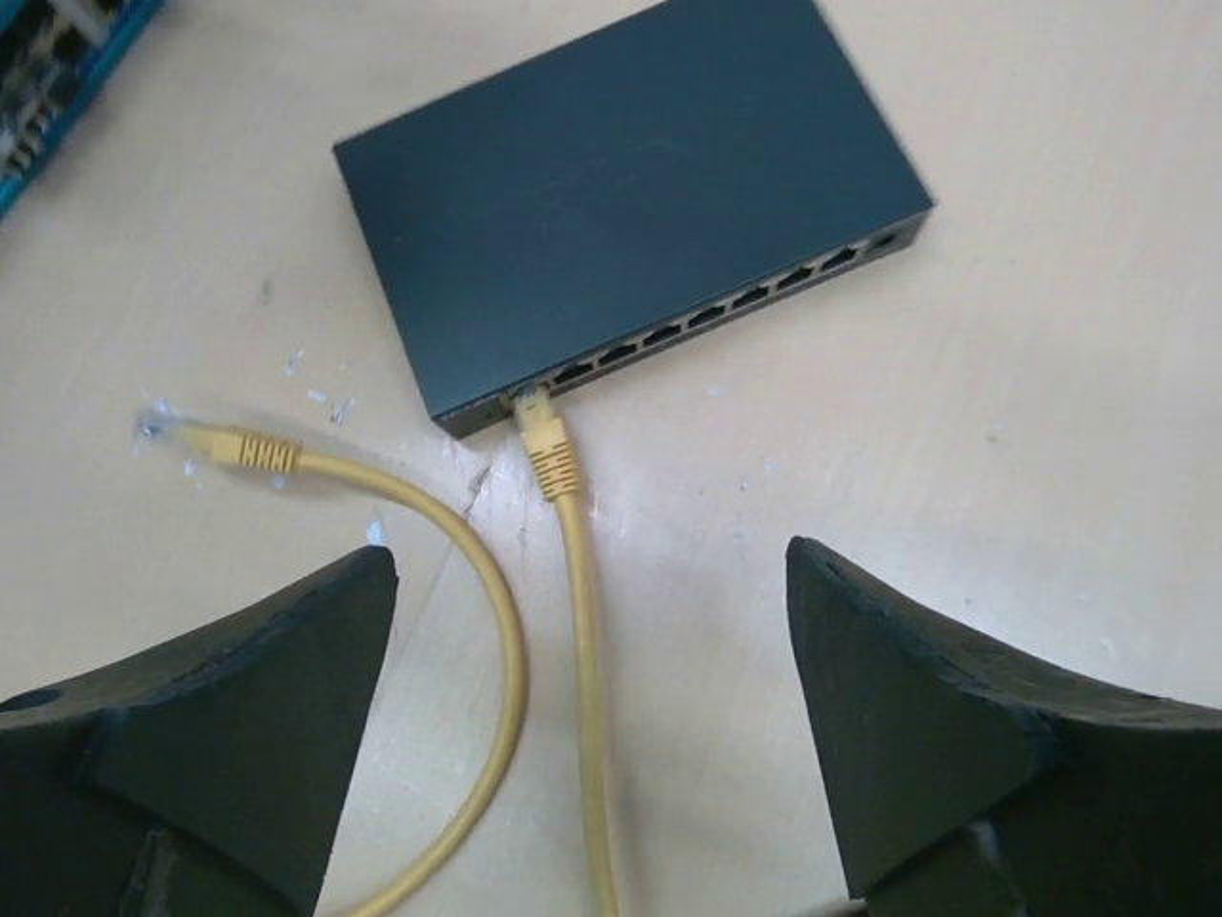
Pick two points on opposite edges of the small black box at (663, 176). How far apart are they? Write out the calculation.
Physical span ≈ 15.5 cm
Edge pixels: (387, 295), (864, 90)
Span in the image = √((864 − 387)² + (295 − 90)²) = 519 px
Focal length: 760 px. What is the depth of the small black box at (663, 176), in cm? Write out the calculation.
Distance = focal length × physical span ÷ span in the image = 760 × 15.5 ÷ 519 = 22.7 cm
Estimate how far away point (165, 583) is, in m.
0.24
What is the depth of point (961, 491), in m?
0.22
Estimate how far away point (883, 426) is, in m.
0.23
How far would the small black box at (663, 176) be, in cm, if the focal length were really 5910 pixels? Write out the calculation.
Distance = focal length × physical span ÷ span in the image = 5910 × 15.5 ÷ 519 = 176.5 cm
